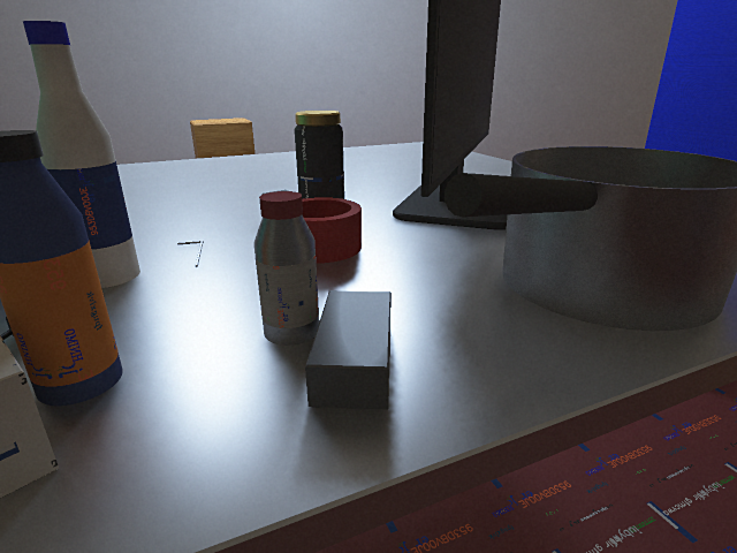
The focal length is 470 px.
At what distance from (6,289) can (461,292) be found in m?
0.34

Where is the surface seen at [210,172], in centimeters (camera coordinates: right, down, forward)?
(-32.9, -21.7, 97.5)

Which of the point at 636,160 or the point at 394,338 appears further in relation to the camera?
the point at 636,160

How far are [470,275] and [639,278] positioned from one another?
158 mm

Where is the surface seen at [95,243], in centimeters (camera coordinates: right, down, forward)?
(-25.7, -3.1, 44.0)

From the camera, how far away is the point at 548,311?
16.00 inches

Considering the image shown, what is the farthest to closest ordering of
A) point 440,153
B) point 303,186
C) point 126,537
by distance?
1. point 303,186
2. point 440,153
3. point 126,537

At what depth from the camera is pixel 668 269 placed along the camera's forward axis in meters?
0.35

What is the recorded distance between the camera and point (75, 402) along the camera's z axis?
0.30 m

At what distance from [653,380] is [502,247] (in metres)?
0.26

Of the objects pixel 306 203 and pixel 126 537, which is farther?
pixel 306 203

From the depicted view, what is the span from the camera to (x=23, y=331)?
0.28 meters

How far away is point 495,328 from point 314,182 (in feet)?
1.09

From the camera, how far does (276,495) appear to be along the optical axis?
233mm

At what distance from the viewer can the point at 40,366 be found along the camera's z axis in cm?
28.5

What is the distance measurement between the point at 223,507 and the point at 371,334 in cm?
13.3

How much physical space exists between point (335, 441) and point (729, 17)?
5.356 ft

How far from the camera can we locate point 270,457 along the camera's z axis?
0.26 m

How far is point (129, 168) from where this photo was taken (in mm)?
1016

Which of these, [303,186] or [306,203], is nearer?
[306,203]

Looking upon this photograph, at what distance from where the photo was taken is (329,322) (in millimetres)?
328

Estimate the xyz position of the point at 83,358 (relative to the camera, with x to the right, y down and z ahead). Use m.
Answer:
(-0.178, 0.051, 0.292)

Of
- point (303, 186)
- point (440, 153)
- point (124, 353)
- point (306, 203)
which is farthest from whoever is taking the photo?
point (303, 186)
